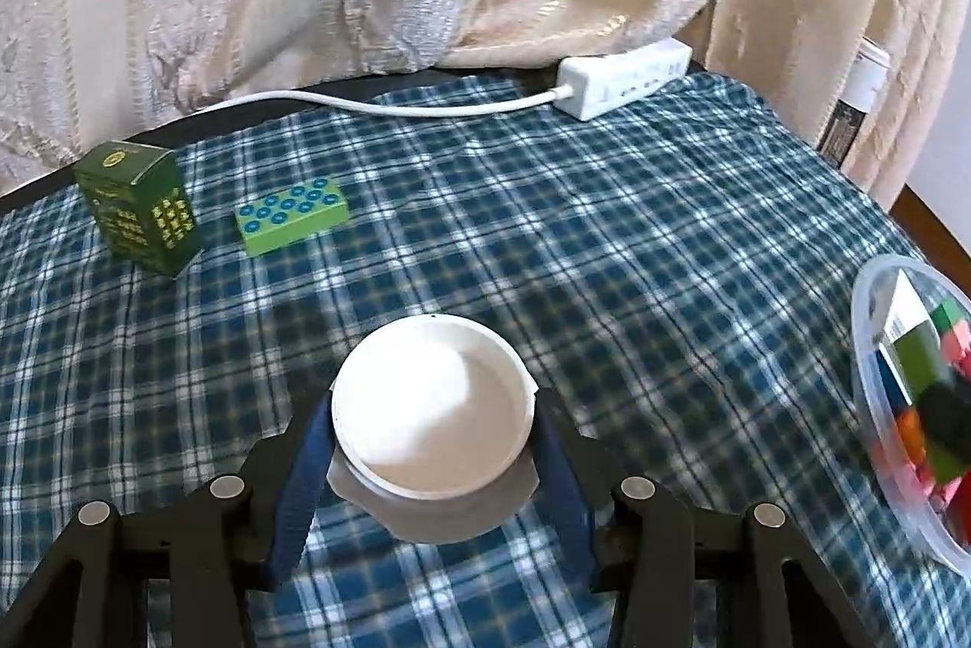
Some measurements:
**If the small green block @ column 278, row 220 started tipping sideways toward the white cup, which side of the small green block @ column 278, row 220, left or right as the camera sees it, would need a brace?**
right

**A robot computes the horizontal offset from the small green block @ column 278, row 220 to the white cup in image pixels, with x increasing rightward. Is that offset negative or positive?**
positive

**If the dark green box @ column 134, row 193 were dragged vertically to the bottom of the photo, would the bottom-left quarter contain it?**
yes

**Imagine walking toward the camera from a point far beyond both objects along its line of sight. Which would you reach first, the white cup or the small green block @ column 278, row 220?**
the small green block

